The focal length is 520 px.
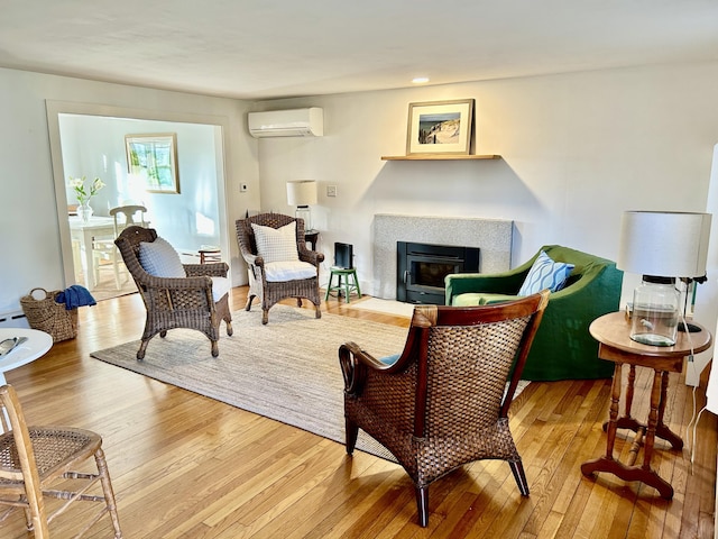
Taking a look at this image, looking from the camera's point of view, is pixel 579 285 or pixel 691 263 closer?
pixel 691 263

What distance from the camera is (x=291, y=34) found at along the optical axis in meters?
3.06

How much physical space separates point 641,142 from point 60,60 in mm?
4542

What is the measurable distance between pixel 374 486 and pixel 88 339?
3.22 meters

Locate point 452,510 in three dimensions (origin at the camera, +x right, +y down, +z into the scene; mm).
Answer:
(390, 1002, 2186)

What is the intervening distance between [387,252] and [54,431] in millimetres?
4116

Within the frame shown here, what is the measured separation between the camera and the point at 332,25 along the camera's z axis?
9.41 feet

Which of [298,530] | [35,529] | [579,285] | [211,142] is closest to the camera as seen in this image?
[35,529]

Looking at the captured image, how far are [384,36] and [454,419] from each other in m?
2.25

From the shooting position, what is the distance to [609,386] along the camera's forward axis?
338 centimetres

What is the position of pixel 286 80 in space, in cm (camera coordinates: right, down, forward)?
(-66, -171, 476)

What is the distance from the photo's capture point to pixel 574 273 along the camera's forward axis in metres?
3.62

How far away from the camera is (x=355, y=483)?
2.38m

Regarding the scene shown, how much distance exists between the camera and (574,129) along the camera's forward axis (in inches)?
178

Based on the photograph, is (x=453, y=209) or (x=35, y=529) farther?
(x=453, y=209)

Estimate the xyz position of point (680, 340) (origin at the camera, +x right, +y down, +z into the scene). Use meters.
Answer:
(1.36, 0.30, 2.21)

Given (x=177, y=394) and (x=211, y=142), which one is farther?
(x=211, y=142)

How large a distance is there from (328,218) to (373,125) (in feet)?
3.97

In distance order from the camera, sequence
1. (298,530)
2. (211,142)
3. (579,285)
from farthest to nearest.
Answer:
1. (211,142)
2. (579,285)
3. (298,530)

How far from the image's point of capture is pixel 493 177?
5004mm

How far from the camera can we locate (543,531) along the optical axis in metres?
2.04

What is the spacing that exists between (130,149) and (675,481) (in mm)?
7646

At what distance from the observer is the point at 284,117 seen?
602 centimetres
